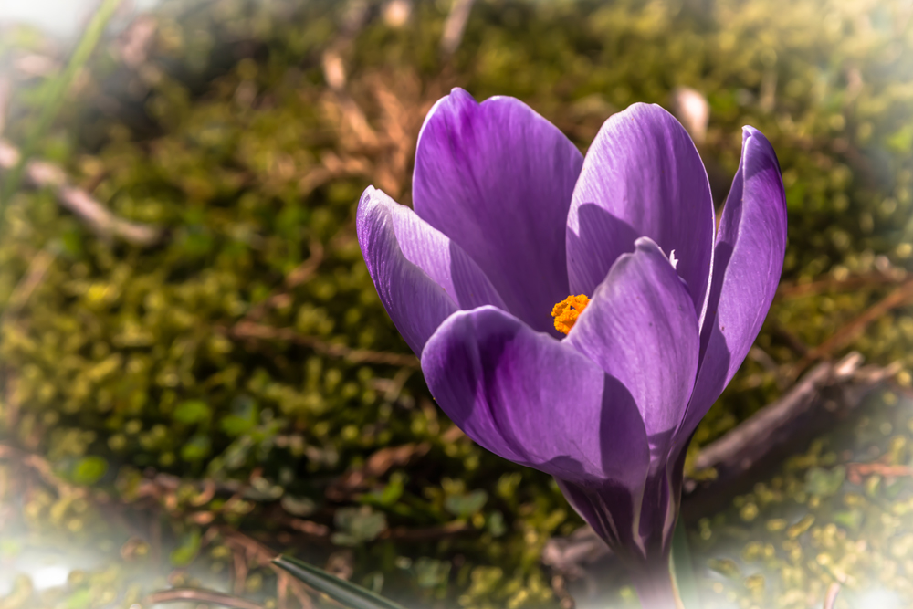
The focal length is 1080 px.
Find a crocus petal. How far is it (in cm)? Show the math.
Position in the image: (740, 272)
Opposite edges: (686, 439), (765, 138)
Apparent size = sqrt((765 - 686)^2 + (439 - 138)^2) = 311 px
Physical size: about 3.6 cm
Distance = focal length * physical size / apparent size = 1080 * 3.6 / 311 = 12.5 cm
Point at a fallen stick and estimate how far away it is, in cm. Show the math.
Position in the image: (744, 451)
Opposite edges: (558, 572), (895, 366)
Apparent size = sqrt((895 - 558)^2 + (572 - 366)^2) = 395 px
Physical size: about 6.2 cm
Distance = focal length * physical size / apparent size = 1080 * 6.2 / 395 = 17.0 cm
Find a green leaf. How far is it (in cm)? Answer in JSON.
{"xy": [358, 525], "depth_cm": 17.3}
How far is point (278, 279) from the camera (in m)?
0.23
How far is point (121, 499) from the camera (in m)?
0.19
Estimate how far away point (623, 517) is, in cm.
13.1
